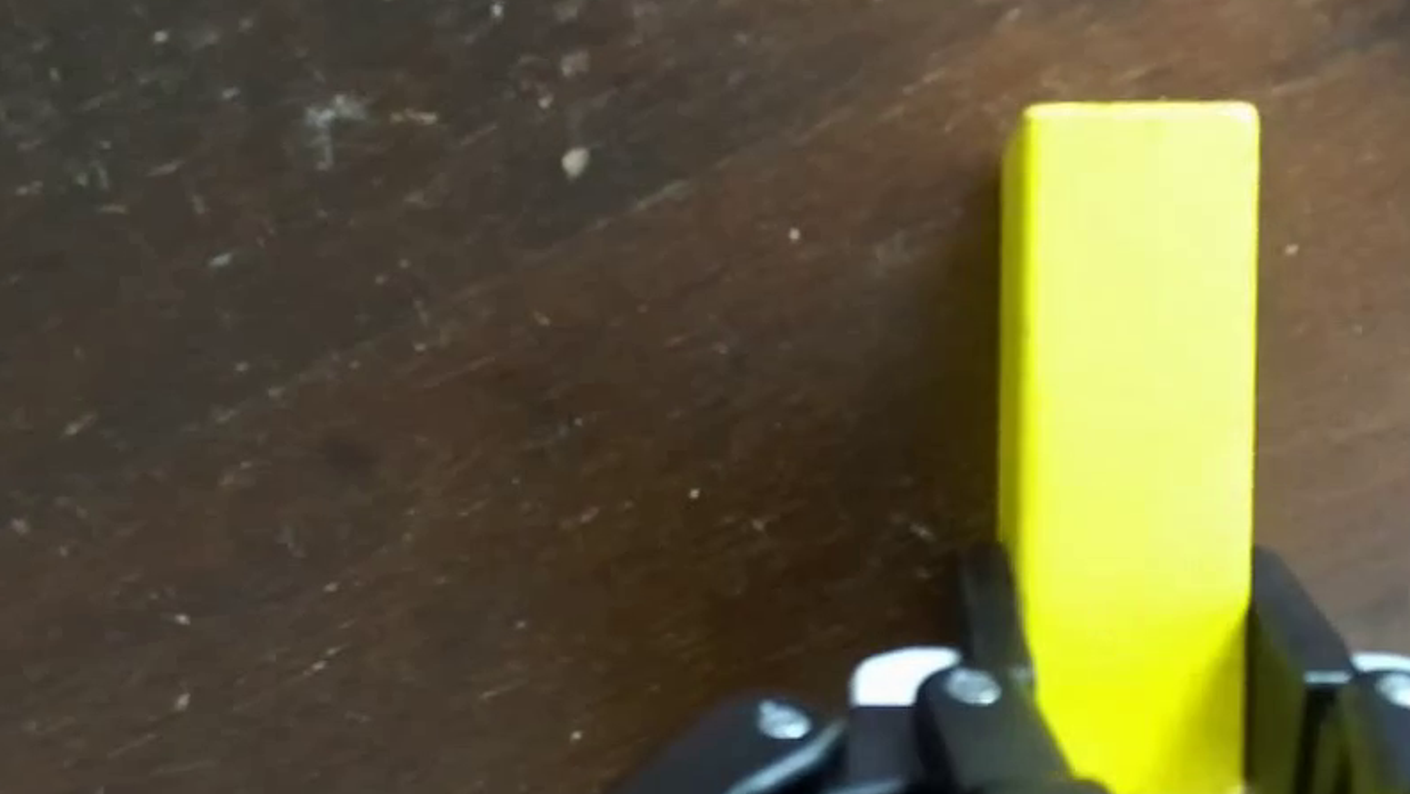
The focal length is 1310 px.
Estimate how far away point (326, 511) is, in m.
0.166
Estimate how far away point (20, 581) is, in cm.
16.2
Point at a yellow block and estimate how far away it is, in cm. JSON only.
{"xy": [1138, 385], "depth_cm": 15.1}
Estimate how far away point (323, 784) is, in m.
0.167
